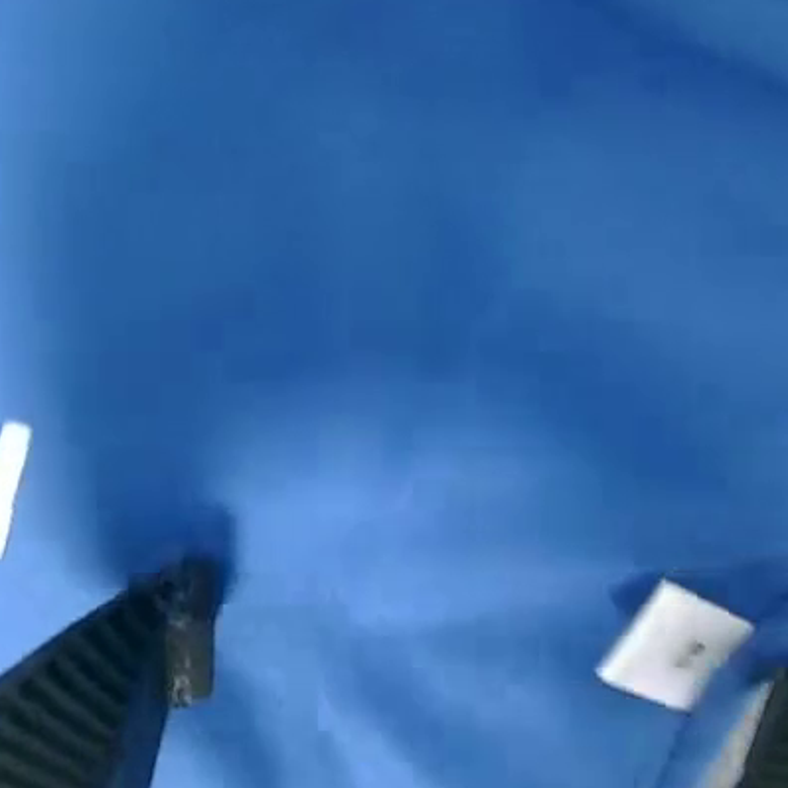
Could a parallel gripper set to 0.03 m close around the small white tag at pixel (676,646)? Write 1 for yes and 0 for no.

1

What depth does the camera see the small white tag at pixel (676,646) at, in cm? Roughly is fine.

It's 14 cm away.

